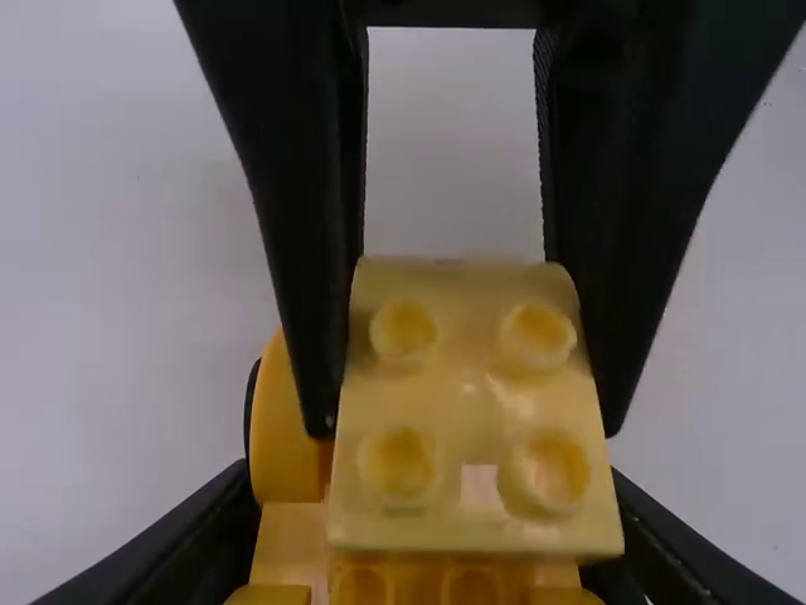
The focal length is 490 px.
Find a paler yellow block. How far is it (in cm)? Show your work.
Location: (471, 446)
Edges: (473, 553), (486, 263)
Size in the image = sqrt((486 - 473)^2 + (553 - 263)^2) = 290 px
Actual size ≈ 3.9 cm
Depth = focal length * actual size / size in the image = 490 * 3.9 / 290 = 6.6 cm
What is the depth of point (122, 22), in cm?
22.8
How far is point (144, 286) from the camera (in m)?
0.13
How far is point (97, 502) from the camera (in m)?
0.10
